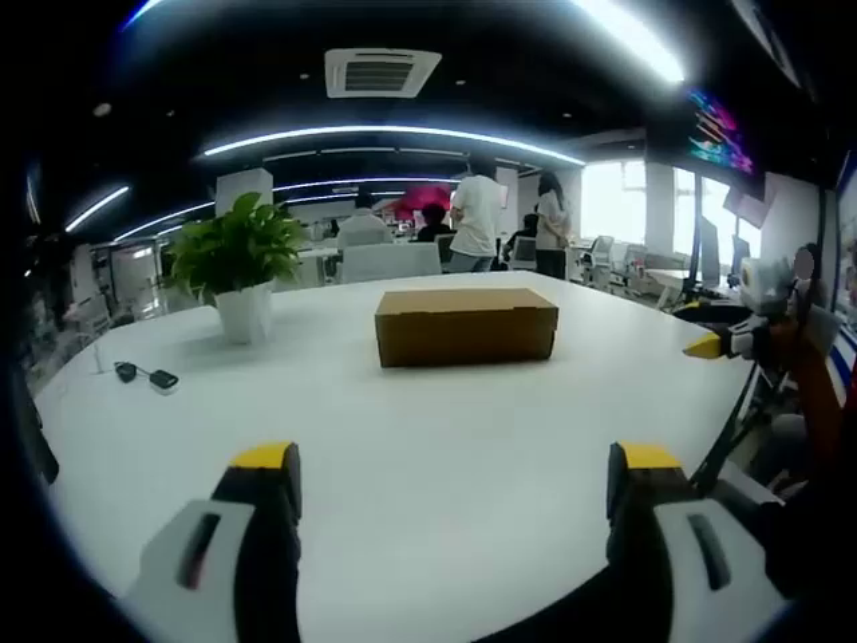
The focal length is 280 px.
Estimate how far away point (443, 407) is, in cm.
35.7
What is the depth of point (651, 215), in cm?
393.6
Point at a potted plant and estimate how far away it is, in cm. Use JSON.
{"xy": [239, 261], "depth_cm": 45.2}
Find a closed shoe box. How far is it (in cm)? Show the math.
Position in the image: (466, 327)
Endpoints: (375, 330), (557, 324)
Apparent size = √((557 − 375)² + (330 − 324)²) = 182 px
Real size ≈ 30.3 cm
Distance = focal length × real size / apparent size = 280 × 30.3 / 182 = 46.6 cm
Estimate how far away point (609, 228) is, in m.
4.739
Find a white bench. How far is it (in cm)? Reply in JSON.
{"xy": [442, 442], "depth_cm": 29.5}
